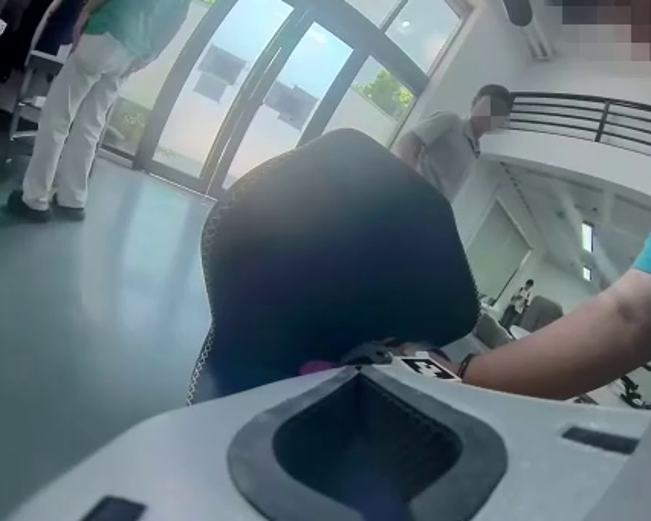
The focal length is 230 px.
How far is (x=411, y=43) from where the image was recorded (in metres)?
2.246

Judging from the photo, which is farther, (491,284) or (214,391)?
(491,284)

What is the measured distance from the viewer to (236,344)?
315mm

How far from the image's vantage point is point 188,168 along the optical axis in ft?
7.614

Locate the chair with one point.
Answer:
(335, 248)

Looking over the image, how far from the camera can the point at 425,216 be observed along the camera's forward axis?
1.183 ft

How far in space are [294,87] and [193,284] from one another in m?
2.352

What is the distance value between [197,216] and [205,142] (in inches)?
37.27

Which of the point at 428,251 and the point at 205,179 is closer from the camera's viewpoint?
the point at 428,251

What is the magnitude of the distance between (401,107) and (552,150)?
2080 millimetres

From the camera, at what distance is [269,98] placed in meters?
2.226

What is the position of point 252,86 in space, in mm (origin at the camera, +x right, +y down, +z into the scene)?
(-833, -1869, 2107)

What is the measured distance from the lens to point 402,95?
259.7cm

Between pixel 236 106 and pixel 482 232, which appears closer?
pixel 236 106

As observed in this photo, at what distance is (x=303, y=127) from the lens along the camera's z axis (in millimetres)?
2480

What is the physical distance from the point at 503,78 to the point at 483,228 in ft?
9.158

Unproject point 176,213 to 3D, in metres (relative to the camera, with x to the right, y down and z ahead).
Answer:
(-1.270, -0.390, 1.793)

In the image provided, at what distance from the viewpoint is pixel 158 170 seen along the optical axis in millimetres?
2202
